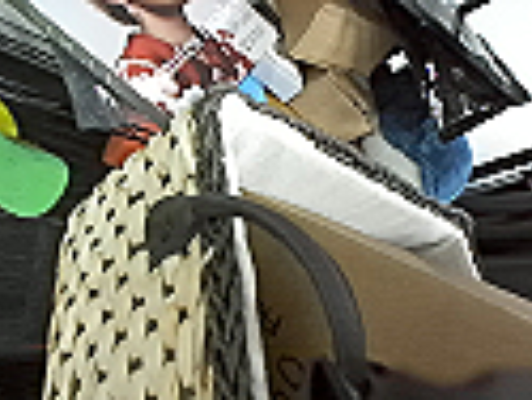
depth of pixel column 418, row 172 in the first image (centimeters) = 59
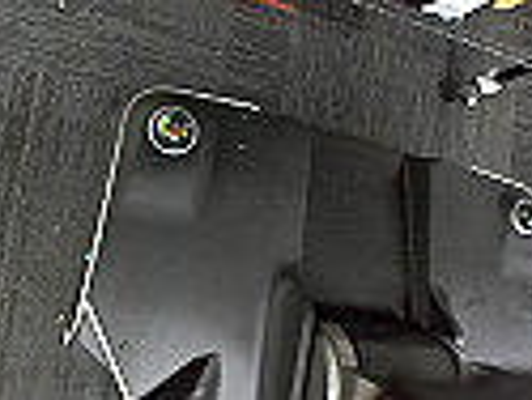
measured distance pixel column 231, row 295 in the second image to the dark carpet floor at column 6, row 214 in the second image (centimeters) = 42
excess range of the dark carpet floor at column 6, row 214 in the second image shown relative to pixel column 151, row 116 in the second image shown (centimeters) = 18
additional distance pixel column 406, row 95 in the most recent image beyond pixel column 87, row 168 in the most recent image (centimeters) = 23
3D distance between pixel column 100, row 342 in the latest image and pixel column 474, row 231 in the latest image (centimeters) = 51
